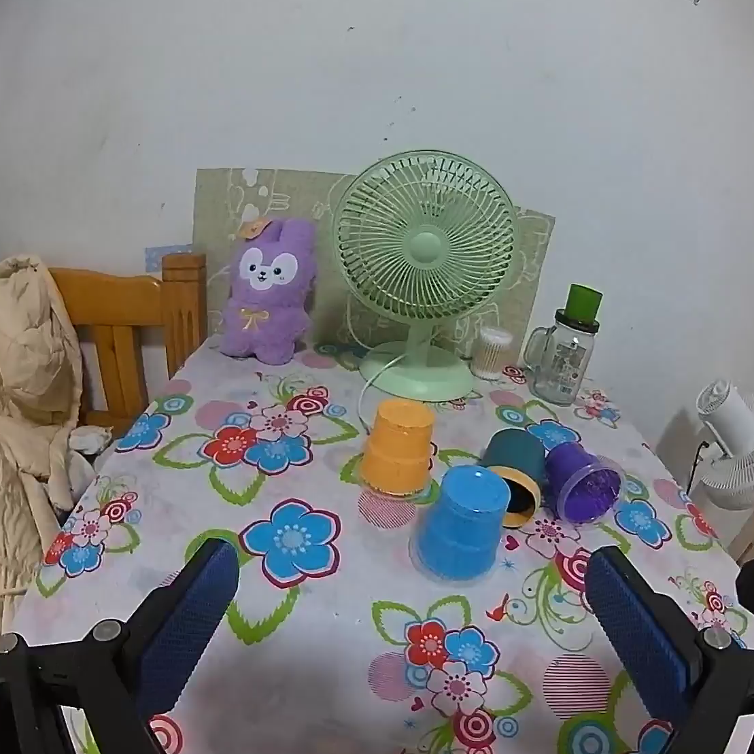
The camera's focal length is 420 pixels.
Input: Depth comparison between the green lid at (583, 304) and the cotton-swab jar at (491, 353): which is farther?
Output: the cotton-swab jar
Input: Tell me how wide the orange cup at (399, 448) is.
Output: 61 millimetres
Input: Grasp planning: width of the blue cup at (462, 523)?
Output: 60 millimetres
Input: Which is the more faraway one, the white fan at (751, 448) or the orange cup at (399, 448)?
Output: the white fan
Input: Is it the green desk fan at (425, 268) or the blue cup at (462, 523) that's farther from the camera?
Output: the green desk fan
